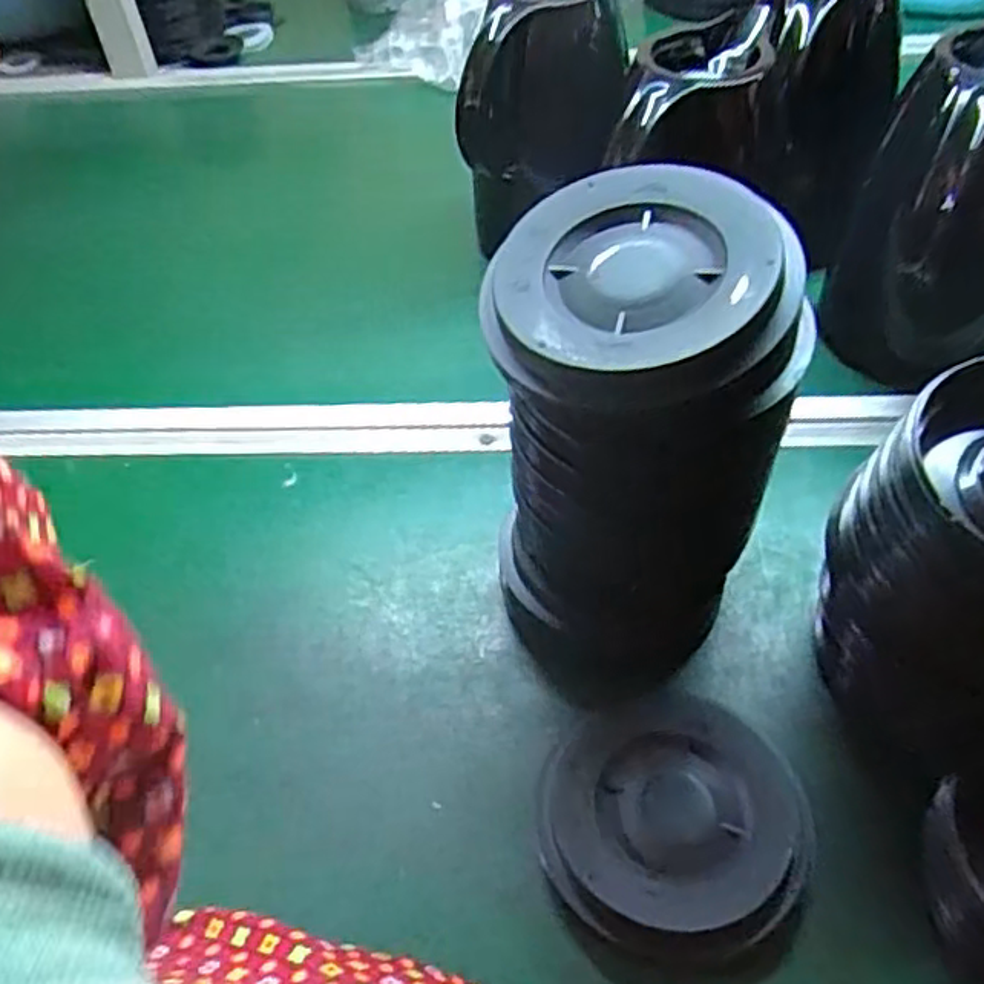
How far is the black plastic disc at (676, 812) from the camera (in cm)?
41.5
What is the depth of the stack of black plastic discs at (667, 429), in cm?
42.4
